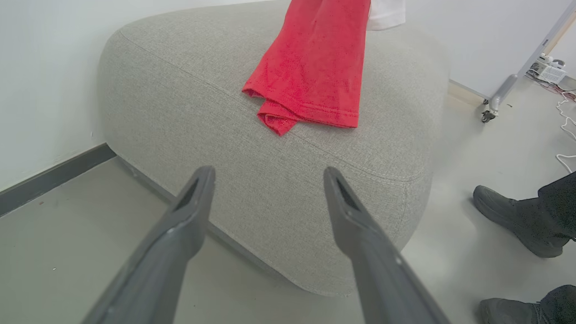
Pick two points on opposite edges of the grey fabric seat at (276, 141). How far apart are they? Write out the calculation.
True size ≈ 52.4 cm
Endpoints: (99, 106), (430, 173)
Size in pixels = √((430 − 99)² + (173 − 106)²) = 338 px
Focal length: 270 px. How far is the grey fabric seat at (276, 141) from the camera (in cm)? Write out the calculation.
Distance = focal length × true size ÷ size in pixels = 270 × 52.4 ÷ 338 = 41.9 cm
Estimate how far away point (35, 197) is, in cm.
52.0
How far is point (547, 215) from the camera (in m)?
0.672
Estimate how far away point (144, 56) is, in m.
0.392
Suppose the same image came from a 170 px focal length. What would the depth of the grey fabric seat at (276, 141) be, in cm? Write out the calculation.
Distance = focal length × true size ÷ size in pixels = 170 × 52.4 ÷ 338 = 26.4 cm
